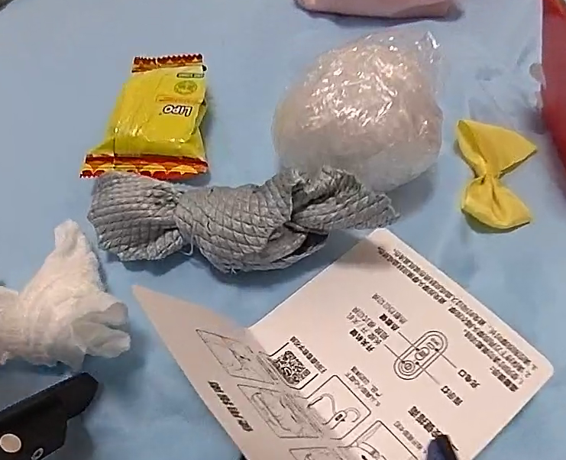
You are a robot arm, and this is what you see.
### Is the camera closer to point (547, 263) than to the yellow bow @ (493, 170)?
[A] No [B] Yes
B

### please estimate depth for point (279, 249)
[A] 9 cm [B] 4 cm [C] 17 cm [D] 34 cm
C

### What's the depth to the folded white leaflet @ (387, 365)?
[A] 33 cm [B] 151 cm [C] 15 cm [D] 70 cm
C

